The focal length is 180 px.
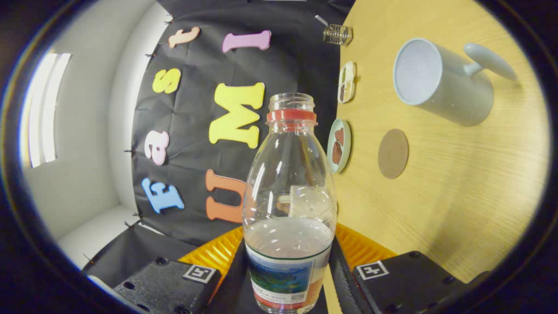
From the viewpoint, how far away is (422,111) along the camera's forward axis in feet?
0.687

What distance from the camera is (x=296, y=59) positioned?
0.770 m

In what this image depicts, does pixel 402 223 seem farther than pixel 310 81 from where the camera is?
No

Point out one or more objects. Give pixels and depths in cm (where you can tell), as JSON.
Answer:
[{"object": "small pale green dish", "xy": [339, 145]}, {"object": "grey-blue mug", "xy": [444, 82]}, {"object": "small clear glass holder", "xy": [337, 34]}, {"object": "round brown coaster", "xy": [393, 153], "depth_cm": 29.3}, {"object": "small white dish", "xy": [347, 82], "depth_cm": 56.3}, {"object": "wooden table", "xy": [457, 196]}]

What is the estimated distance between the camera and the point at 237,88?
845 millimetres

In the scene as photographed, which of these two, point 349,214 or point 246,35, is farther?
point 246,35

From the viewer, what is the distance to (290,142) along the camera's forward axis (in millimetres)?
96

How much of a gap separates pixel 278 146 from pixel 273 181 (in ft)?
0.071

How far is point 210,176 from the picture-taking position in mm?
934

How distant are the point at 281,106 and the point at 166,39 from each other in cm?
152.8

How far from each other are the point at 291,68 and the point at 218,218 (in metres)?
1.005

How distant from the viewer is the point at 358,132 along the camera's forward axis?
477 millimetres

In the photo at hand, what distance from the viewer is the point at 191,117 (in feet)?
3.019

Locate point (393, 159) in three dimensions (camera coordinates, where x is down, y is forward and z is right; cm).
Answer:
(0.7, 28.9, 21.3)

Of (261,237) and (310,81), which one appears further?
(310,81)

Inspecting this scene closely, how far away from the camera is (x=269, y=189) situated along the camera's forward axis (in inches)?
3.64

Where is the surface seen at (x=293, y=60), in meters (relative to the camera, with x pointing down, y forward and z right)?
(-0.546, 0.773, 0.068)

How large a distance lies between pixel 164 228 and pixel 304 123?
1439mm
